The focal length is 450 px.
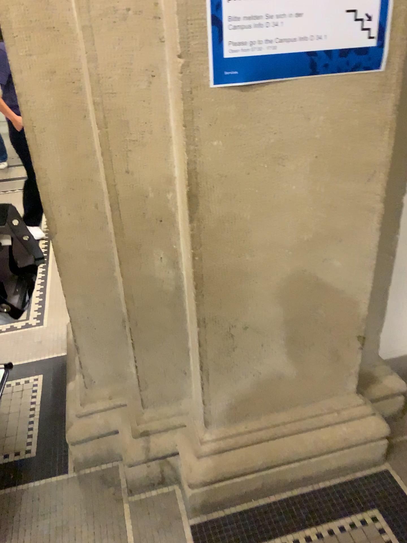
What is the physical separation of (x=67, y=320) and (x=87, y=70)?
1248 mm

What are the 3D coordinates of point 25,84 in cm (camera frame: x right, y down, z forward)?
(-45, -47, 114)

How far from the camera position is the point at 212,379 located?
1.36m

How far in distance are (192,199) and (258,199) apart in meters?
0.17

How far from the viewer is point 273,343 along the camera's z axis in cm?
136

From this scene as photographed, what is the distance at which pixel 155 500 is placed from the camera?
1.54 m

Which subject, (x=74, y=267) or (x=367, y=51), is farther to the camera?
(x=74, y=267)

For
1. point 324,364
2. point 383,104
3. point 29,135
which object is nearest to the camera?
point 383,104

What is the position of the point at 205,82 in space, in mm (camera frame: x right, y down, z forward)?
(3, -398, 961)

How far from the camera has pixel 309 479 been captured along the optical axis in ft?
5.12

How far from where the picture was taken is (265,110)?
1025mm

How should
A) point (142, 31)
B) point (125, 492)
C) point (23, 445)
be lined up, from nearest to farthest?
1. point (142, 31)
2. point (125, 492)
3. point (23, 445)

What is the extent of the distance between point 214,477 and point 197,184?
94 centimetres

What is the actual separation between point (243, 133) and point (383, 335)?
1.17 meters

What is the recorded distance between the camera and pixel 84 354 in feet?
5.08

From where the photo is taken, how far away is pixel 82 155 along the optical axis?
1.25 metres

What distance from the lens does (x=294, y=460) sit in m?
1.51

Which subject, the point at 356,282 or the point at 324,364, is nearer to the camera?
the point at 356,282

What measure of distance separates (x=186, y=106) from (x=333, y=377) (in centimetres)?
100

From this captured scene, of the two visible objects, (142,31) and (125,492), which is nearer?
(142,31)

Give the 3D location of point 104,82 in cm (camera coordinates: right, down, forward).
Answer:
(-23, -43, 105)

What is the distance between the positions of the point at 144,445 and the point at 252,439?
14.3 inches

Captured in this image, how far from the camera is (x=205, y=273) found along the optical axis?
3.87ft
